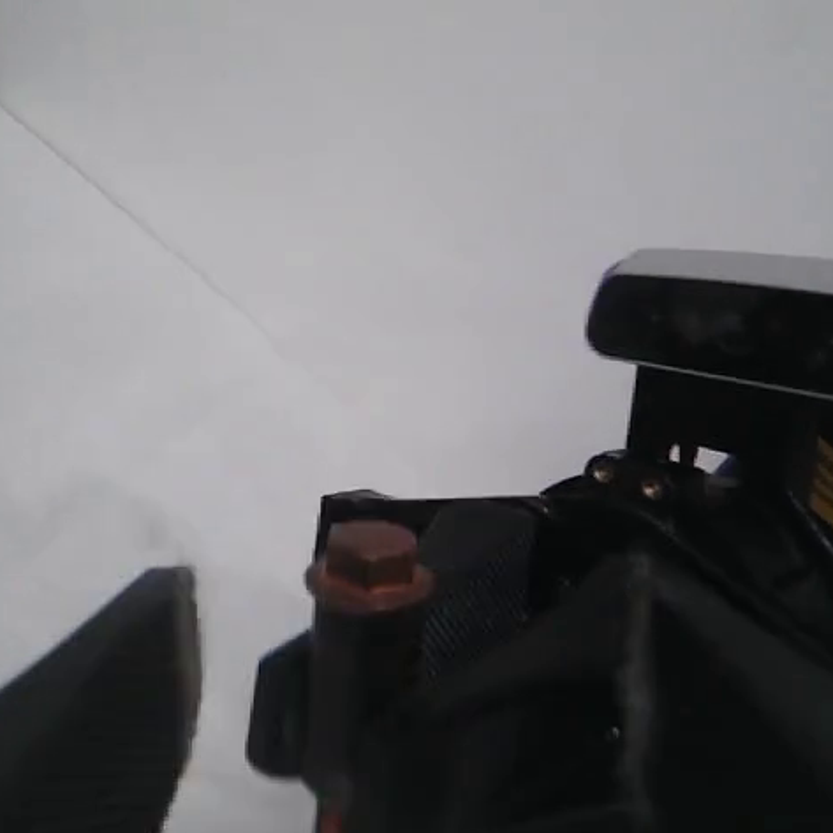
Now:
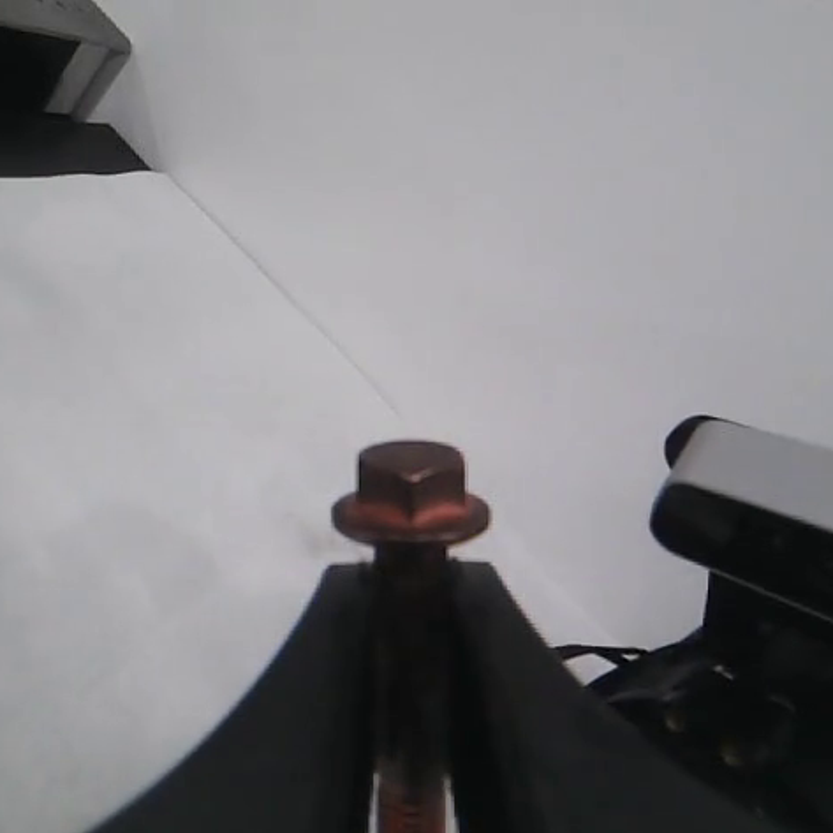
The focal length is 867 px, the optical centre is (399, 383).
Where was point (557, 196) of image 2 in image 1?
[411, 92]
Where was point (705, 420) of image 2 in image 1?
moved
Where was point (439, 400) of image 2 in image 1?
[310, 322]
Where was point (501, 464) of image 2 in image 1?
[380, 382]
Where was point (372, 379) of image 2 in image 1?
[239, 306]
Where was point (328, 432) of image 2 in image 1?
[191, 363]
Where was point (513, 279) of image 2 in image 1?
[374, 186]
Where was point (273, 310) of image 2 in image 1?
[123, 239]
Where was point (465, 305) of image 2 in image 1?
[328, 218]
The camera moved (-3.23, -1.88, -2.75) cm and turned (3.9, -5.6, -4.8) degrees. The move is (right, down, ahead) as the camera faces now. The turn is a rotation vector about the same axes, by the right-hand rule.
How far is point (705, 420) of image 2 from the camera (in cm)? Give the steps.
Same point in image 1: it moved, so can't triangulate
Depth: about 21.8 cm
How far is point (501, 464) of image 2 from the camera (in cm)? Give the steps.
Same point in image 1: (380, 382)
Lens distortion: small
Corrected for the turn = (380, 382) rotated by (-3.9, 5.6, 4.8) degrees = (463, 443)
Disparity in x = 463 - 501 = -38 px
Pixels from centre = 463 - 399 = 64 px
Depth = (focal length * move right - pixels from centre * move ahead) / disparity = (867 * (-3.23) - 64 * (-2.75)) / (-38) = (-2800.41 - (-176)) / (-38) = -2624.41 / (-38) = 69.1 cm
